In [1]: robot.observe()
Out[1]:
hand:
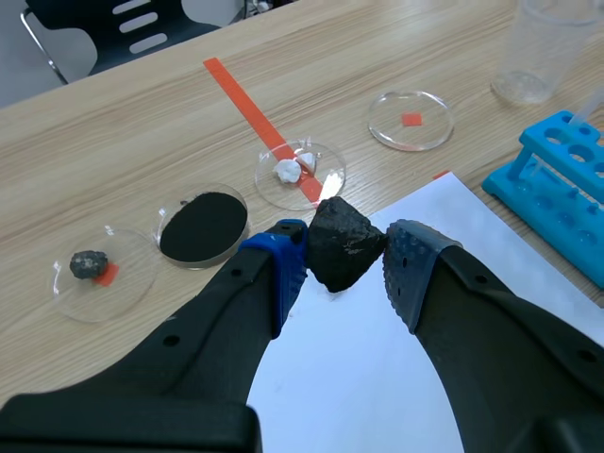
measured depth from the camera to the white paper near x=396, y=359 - 27.2 cm
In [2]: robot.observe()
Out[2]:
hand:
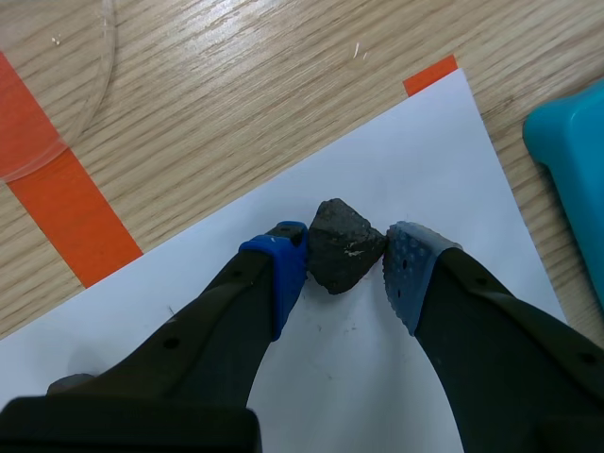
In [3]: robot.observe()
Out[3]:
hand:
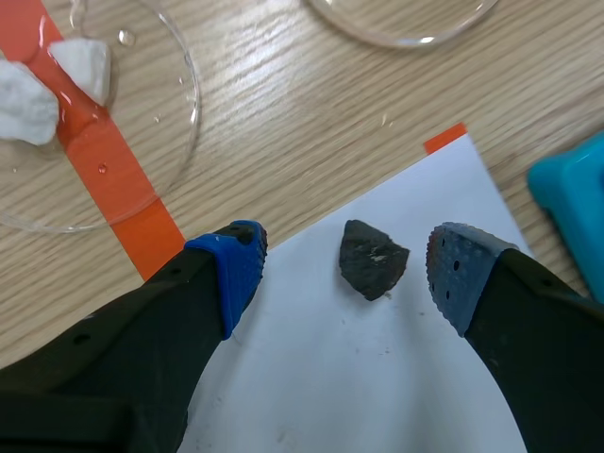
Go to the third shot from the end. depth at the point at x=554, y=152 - 27.6 cm
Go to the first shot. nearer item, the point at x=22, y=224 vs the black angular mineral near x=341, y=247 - the black angular mineral near x=341, y=247
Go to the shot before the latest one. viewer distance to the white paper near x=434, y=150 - 12.3 cm
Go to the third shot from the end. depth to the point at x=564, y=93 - 42.1 cm
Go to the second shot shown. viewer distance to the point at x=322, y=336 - 12.6 cm
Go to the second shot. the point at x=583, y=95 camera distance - 11.7 cm
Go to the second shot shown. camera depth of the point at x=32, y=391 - 11.2 cm
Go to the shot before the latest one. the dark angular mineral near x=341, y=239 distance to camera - 12.3 cm
